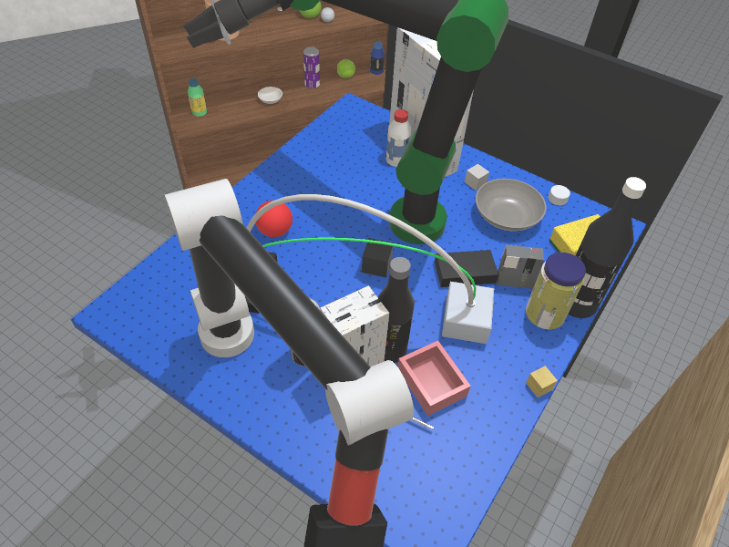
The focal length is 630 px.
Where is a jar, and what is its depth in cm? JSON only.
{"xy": [555, 290], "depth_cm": 106.0}
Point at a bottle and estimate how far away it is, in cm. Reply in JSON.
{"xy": [606, 249], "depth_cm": 102.5}
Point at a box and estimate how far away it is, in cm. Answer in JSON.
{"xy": [519, 266], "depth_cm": 116.2}
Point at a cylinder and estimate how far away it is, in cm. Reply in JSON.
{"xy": [559, 195], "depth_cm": 134.3}
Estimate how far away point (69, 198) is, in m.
2.60
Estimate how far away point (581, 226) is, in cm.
126.3
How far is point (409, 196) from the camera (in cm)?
121.3
